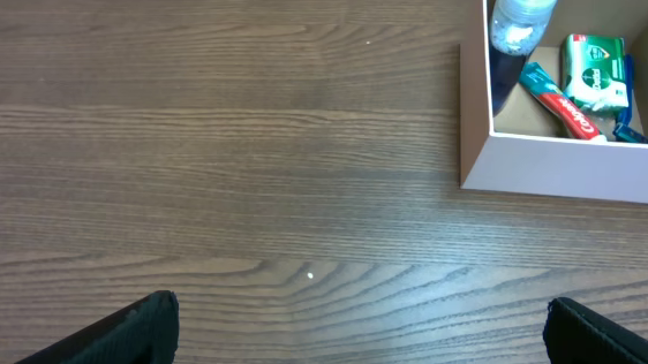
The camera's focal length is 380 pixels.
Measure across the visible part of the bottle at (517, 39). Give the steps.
Physical size ~ 4.1 cm
Opposite edges: (488, 28), (535, 46)
Size in the image = sqrt((535 - 488)**2 + (46 - 28)**2) = 50 px
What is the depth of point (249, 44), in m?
0.442
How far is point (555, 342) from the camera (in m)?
0.092
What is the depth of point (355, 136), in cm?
38.5
